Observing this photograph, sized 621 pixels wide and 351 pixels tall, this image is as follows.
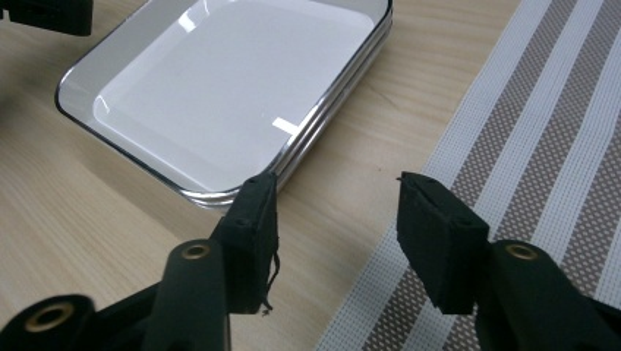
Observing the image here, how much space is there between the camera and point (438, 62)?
0.570 feet

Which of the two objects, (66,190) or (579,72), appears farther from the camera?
(66,190)

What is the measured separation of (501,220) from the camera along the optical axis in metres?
0.126

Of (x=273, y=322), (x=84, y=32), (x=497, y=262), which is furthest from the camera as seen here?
(x=84, y=32)

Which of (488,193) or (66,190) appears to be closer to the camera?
(488,193)

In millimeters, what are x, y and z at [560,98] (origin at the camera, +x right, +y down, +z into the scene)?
(116, -36, 147)

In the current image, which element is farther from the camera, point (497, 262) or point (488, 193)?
point (488, 193)

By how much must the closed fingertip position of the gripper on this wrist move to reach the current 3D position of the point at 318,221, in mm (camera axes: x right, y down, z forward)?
(-5, 14, 29)

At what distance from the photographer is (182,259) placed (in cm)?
6.4

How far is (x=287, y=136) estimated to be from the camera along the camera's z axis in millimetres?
163

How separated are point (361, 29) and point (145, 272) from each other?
0.175m

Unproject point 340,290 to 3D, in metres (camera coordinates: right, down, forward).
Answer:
(0.012, 0.046, 0.126)

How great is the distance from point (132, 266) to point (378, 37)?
162mm

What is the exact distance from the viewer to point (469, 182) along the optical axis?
0.448ft

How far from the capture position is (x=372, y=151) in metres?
0.154

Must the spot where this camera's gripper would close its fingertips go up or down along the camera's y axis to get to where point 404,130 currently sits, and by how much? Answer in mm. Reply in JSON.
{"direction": "up", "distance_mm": 28}

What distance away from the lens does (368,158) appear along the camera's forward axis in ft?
0.500

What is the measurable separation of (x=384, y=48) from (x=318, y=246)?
122 mm

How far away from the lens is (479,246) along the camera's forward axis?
0.221ft

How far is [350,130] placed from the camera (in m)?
0.162

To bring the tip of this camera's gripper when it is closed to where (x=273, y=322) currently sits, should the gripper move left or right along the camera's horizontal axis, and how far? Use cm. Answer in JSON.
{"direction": "left", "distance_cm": 2.3}

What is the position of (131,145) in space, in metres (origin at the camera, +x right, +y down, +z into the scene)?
(-0.102, -0.017, 0.181)

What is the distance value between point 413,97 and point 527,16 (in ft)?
0.277

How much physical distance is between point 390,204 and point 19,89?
28.5 centimetres

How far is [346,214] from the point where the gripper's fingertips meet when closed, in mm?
31

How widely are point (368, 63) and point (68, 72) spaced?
169 millimetres

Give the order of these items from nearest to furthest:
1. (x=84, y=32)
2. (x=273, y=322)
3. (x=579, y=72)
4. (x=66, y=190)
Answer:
(x=273, y=322) → (x=579, y=72) → (x=66, y=190) → (x=84, y=32)
